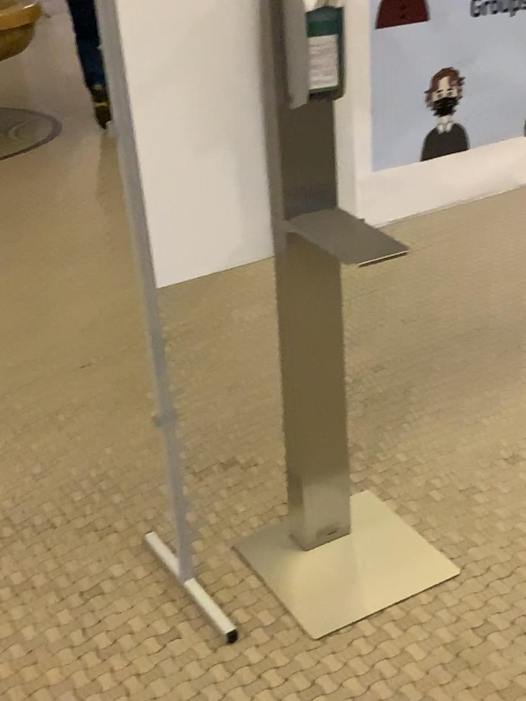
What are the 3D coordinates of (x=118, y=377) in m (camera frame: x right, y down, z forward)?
(-0.48, 0.09, 3.20)

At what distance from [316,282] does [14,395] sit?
4.78 feet

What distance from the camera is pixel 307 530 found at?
2.28 metres

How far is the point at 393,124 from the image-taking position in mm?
2065

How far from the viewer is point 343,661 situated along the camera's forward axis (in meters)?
1.95

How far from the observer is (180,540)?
229 centimetres

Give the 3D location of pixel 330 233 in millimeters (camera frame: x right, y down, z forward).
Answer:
(140, -244, 1985)

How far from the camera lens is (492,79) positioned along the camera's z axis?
7.12 ft

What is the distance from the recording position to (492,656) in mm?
1930

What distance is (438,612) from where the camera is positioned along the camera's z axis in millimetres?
2065

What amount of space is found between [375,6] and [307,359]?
745mm

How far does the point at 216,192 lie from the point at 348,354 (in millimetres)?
1442

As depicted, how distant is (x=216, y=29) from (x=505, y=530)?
1.34m

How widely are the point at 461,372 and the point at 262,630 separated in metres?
1.29

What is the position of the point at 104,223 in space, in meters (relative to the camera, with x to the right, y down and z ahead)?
(-0.76, -0.61, 4.69)

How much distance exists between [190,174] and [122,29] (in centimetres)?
30

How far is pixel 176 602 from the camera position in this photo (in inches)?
85.3

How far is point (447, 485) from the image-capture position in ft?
8.17
